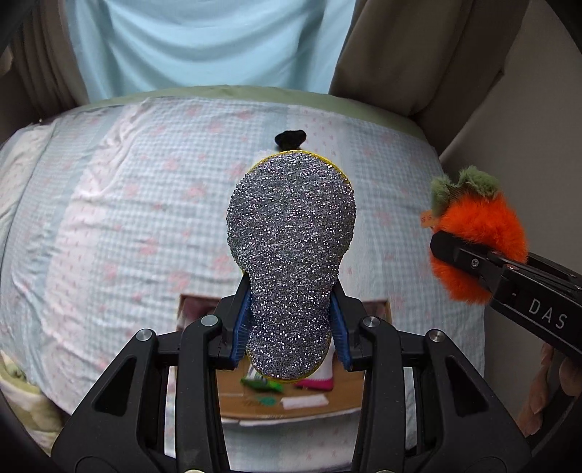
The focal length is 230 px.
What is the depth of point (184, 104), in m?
0.570
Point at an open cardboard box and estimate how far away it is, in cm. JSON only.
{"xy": [291, 409], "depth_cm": 23.2}
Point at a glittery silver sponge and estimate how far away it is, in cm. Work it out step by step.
Location: (291, 233)
Edge pixels: (231, 252), (337, 275)
Apparent size = √((337 − 231)² + (275 − 252)²) = 108 px
True size ≈ 4.9 cm
Depth = focal length × true size ÷ apparent size = 230 × 4.9 ÷ 108 = 10.4 cm
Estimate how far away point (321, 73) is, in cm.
81.0
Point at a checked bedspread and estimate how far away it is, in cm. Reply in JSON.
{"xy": [120, 204], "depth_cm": 41.2}
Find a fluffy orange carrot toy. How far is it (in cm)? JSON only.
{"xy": [477, 233], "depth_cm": 9.3}
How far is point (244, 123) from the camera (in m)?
0.568
